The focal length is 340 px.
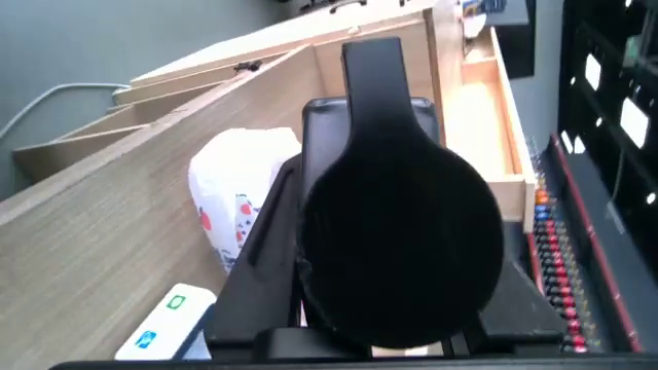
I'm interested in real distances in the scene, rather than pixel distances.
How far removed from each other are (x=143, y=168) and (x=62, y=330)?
0.16 m

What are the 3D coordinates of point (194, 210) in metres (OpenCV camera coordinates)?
(-0.163, 0.034, 0.411)

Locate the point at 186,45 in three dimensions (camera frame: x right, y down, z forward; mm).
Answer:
(-538, -521, 1276)

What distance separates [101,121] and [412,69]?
31.12 inches

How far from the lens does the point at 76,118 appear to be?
91.8 centimetres

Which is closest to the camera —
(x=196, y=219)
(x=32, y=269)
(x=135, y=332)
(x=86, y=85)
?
(x=32, y=269)

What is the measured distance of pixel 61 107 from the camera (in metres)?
0.89

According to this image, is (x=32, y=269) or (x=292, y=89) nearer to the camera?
(x=32, y=269)

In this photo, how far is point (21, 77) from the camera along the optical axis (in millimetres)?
808

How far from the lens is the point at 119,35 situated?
1.03m

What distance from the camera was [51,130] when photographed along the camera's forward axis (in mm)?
863

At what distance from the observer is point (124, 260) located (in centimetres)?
32.8

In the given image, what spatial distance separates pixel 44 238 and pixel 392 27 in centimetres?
64.7

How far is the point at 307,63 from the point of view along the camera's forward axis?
69.7 cm

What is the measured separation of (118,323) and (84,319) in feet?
0.11

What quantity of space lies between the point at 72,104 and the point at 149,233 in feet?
2.62

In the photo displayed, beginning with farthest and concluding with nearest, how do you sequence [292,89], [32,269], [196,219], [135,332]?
[292,89]
[196,219]
[135,332]
[32,269]

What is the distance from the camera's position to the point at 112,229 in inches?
12.54

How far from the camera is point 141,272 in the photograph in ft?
1.13

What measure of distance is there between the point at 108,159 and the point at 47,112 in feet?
2.48

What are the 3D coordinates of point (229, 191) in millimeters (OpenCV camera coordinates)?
(-113, 10, 387)

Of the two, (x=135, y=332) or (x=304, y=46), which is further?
(x=304, y=46)
